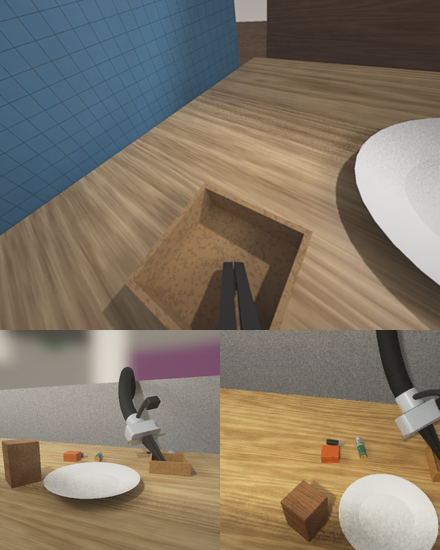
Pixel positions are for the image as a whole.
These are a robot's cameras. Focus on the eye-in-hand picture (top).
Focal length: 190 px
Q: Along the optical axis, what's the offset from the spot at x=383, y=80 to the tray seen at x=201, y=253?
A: Approximately -13 cm
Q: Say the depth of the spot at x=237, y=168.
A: Approximately 22 cm
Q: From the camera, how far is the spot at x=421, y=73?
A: Approximately 29 cm
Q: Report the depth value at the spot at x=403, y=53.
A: Approximately 35 cm
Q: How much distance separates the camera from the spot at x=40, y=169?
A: Approximately 27 cm
